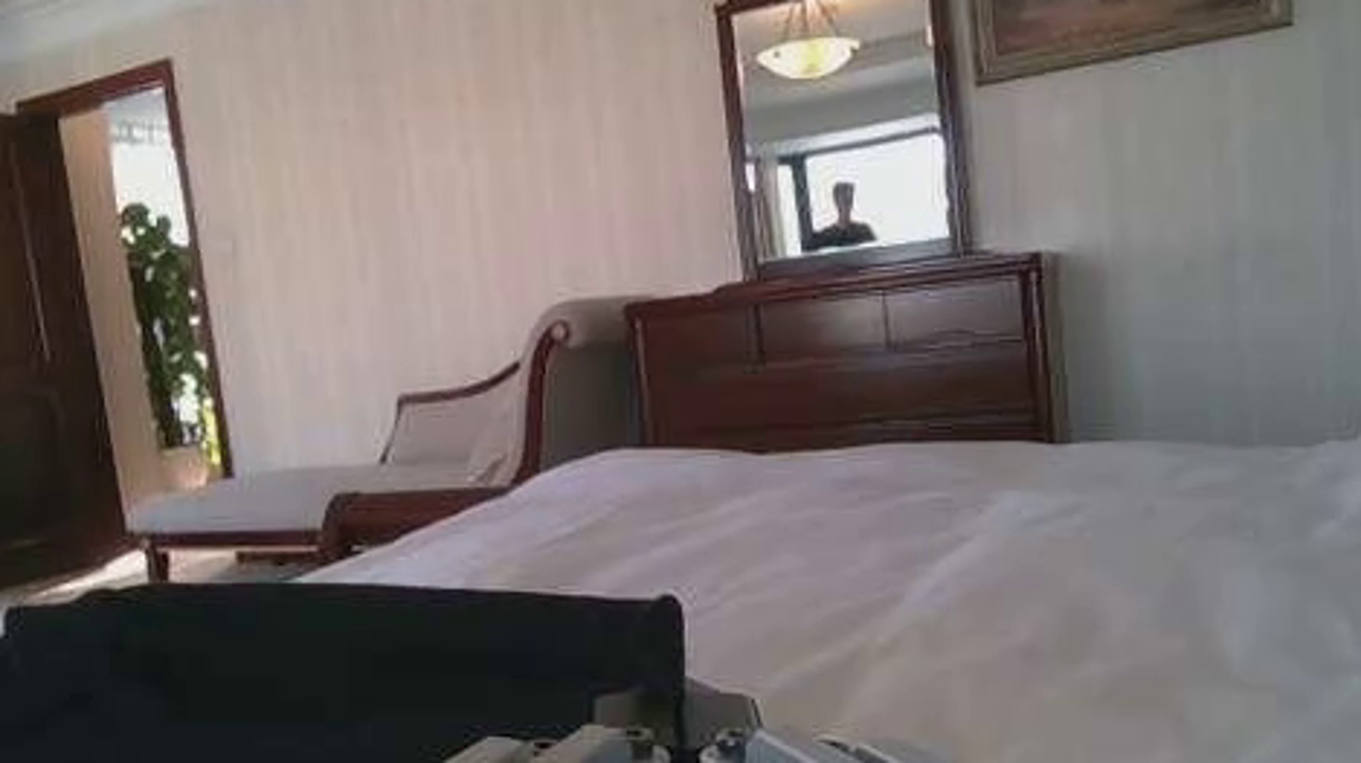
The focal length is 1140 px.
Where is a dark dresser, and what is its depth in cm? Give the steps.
Pixel: (932, 349)
Endpoints: (635, 363), (1050, 346)
Apparent size = sqrt((1050 - 635)**2 + (363 - 346)**2) = 415 px
Physical size ~ 114.6 cm
Depth = focal length * physical size / apparent size = 1140 * 114.6 / 415 = 314.8 cm
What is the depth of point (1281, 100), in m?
2.967
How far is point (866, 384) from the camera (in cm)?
307.5
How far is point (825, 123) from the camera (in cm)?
345.8
